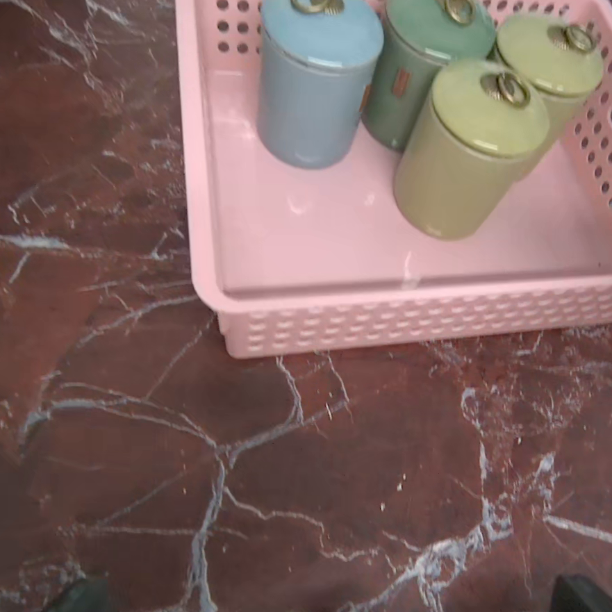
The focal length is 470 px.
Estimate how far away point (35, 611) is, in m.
0.225
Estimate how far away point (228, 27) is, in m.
0.354
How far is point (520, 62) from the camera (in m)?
0.320
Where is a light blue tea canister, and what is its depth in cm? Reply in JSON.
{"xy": [323, 37], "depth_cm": 28.5}
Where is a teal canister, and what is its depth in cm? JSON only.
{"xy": [438, 26], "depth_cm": 31.2}
